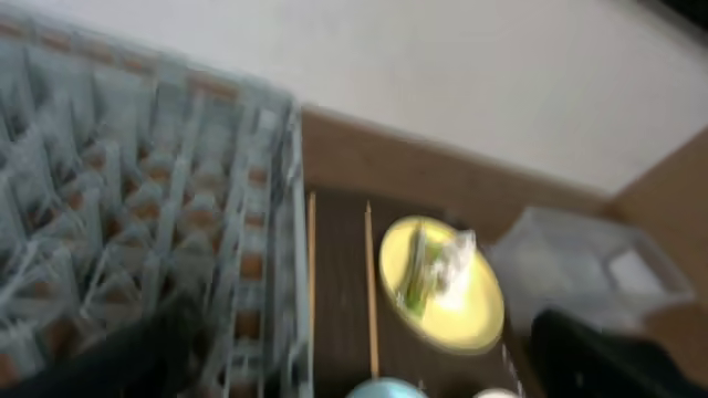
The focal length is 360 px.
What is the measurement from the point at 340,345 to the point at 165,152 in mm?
296

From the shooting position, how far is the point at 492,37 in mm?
595

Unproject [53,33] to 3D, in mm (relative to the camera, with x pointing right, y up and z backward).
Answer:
(-314, 172, -368)

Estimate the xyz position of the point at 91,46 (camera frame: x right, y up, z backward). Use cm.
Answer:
(-28.6, 16.5, -38.3)

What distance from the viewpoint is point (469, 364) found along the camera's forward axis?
41.7 cm

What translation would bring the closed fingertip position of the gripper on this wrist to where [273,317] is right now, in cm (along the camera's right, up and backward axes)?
(-7.0, -6.8, -21.3)

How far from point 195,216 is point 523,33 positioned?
0.585 metres

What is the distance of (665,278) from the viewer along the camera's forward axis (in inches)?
23.23

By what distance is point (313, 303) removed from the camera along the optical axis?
38.3cm

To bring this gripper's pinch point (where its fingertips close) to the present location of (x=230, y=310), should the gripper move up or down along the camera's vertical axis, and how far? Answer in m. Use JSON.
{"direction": "down", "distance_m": 0.068}

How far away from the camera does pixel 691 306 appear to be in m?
0.757

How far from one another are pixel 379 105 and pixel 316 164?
194 mm

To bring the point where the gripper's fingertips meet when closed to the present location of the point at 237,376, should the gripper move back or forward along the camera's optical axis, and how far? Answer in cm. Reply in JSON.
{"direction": "forward", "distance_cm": 20.5}

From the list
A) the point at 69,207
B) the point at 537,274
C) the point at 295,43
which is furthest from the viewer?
the point at 295,43

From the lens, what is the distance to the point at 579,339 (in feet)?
0.246

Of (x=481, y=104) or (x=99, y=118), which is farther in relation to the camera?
(x=481, y=104)

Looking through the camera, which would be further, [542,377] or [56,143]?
[56,143]

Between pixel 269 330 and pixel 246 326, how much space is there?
0.119ft

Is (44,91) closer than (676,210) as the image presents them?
Yes

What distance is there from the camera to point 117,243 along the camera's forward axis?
329 mm

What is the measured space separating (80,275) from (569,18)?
29.52 inches

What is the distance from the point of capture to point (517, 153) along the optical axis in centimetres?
80.7

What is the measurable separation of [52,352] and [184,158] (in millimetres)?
230

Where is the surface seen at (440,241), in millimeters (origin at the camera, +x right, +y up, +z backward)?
(121, -60, -519)

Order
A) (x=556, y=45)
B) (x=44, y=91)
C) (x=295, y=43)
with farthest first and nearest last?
(x=556, y=45), (x=295, y=43), (x=44, y=91)

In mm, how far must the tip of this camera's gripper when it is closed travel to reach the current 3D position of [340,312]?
308

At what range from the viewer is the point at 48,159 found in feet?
1.015
